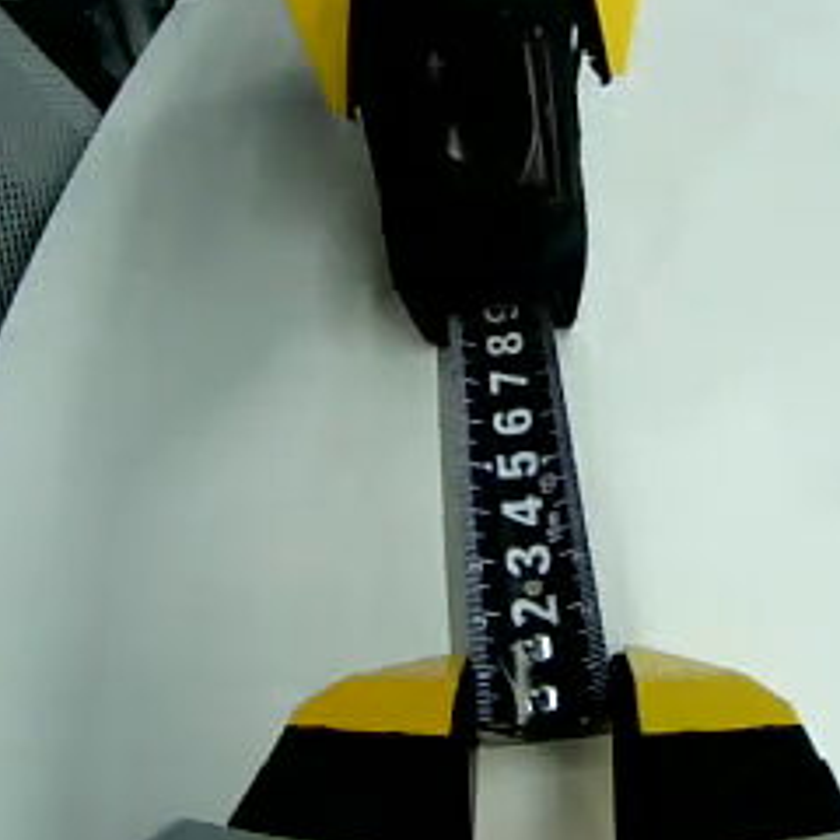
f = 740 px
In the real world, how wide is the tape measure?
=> 2.3 cm.
